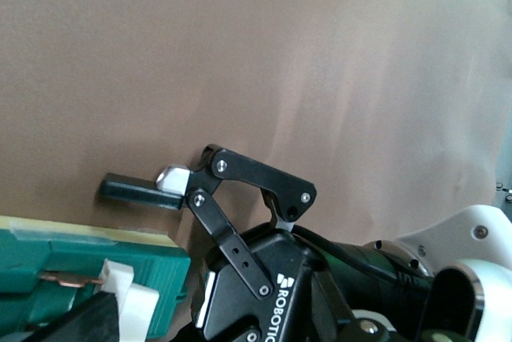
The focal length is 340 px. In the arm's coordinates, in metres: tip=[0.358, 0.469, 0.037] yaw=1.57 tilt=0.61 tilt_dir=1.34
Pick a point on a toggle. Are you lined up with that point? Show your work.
Toggle: at (135, 298)
Where the gripper would land if it went straight down: (213, 278)
Offset right in the image ≈ -0.039 m
Offset up in the image ≈ 0.007 m (measured parallel to the ground, though from here the point appears below the landing spot)
Image right, in the arm's axes = (cos(yaw), sin(yaw)) = (cos(1.57), sin(1.57)) = (0.001, 1.000)
Image up, in the arm's axes = (-sin(yaw), cos(yaw)) = (-1.000, 0.001)
Move = offset right × image right + offset up × image up = -0.039 × (0.001, 1.000) + 0.007 × (-1.000, 0.001) = (-0.007, -0.039) m
New position = tip + move = (0.358, 0.469) + (-0.007, -0.039) = (0.351, 0.430) m
Distance to move = √((-0.007)² + (-0.039)²) = 0.040 m
Lined up (within 0.02 m)? 0.040 ≥ 0.02, so no
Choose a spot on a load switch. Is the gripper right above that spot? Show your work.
Load switch: at (72, 279)
Where the gripper would land if it went straight down: (213, 278)
Offset right in the image ≈ -0.061 m
Offset up in the image ≈ 0.020 m
Image right, in the arm's axes = (cos(yaw), sin(yaw)) = (cos(1.57), sin(1.57)) = (0.001, 1.000)
Image up, in the arm's axes = (-sin(yaw), cos(yaw)) = (-1.000, 0.001)
Move = offset right × image right + offset up × image up = -0.061 × (0.001, 1.000) + 0.020 × (-1.000, 0.001) = (-0.020, -0.061) m
New position = tip + move = (0.358, 0.469) + (-0.020, -0.061) = (0.338, 0.408) m
Distance to move = √((-0.020)² + (-0.061)²) = 0.064 m
Lined up (within 0.02 m)? 0.064 ≥ 0.02, so no
